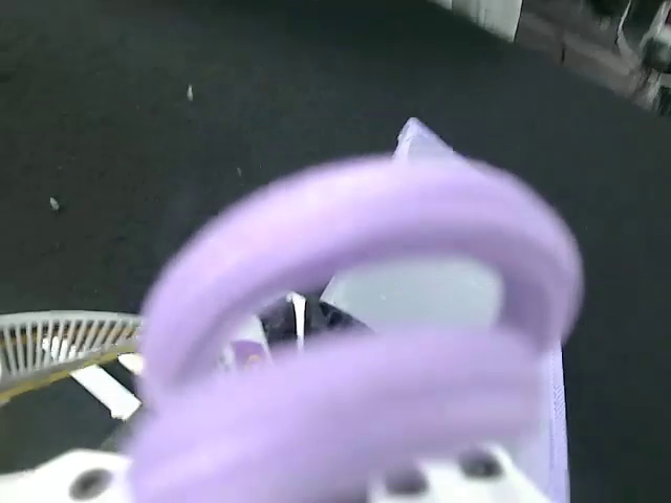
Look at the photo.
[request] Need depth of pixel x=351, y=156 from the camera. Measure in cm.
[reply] ~34.8 centimetres.
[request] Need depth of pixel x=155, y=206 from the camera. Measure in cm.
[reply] ~32.6 centimetres.
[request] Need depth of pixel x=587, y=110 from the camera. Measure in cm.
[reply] ~37.1 centimetres.
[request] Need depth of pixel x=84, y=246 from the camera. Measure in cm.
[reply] ~31.2 centimetres.
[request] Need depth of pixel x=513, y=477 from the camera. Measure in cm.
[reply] ~7.7 centimetres.
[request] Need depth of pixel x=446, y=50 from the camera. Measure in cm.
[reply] ~39.1 centimetres.
